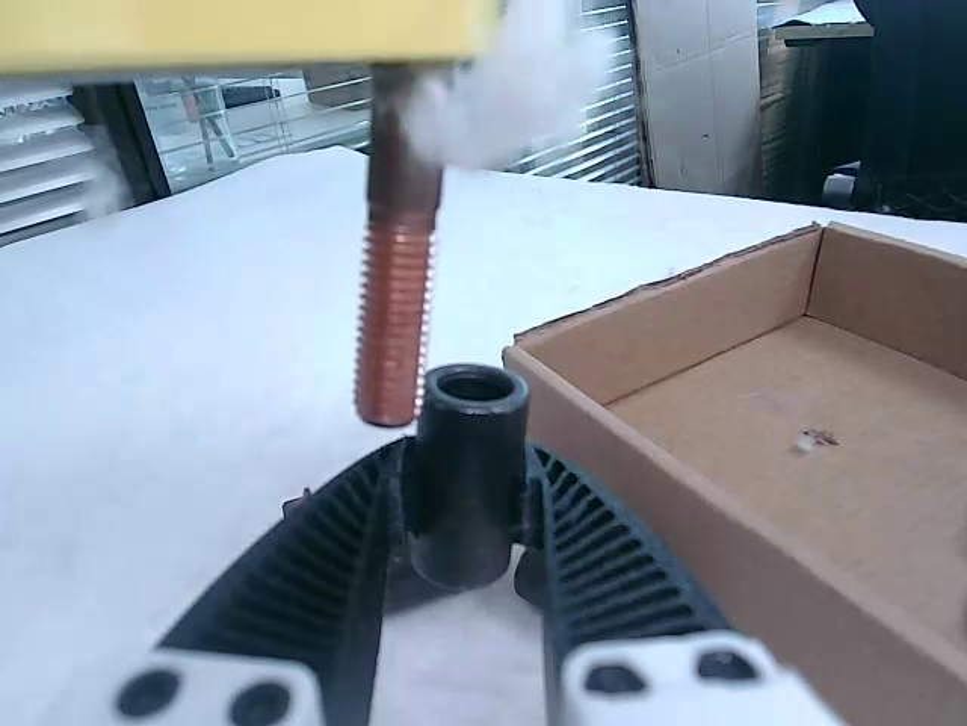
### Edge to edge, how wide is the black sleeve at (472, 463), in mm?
22 millimetres.

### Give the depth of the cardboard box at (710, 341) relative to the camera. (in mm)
270 millimetres.

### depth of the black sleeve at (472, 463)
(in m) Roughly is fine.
0.11 metres.

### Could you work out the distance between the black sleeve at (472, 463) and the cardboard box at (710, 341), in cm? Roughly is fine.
18 centimetres.

